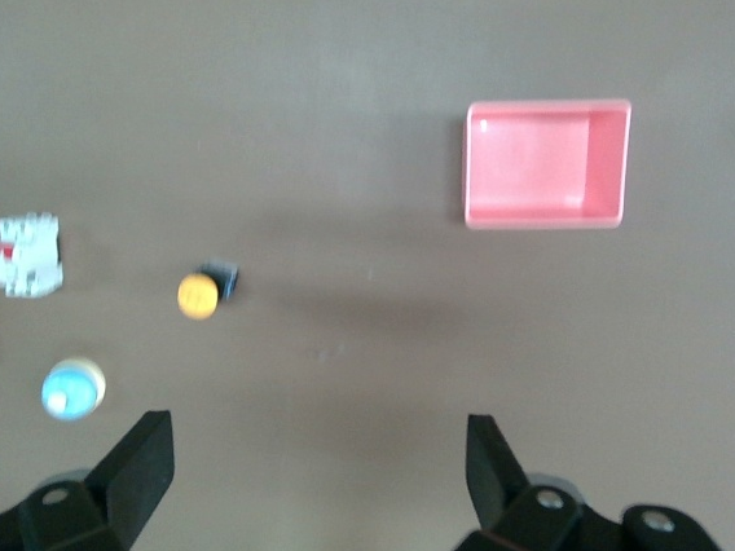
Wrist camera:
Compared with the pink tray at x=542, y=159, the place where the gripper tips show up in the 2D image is lower.
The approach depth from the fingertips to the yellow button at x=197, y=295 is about 31.3 cm.
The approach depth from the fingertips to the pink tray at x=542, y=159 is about 36.2 cm.
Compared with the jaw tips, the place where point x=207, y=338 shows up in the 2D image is higher.
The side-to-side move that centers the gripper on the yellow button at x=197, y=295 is 13.9 cm left.
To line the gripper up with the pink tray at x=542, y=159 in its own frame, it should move 20.4 cm right and 10.6 cm up.
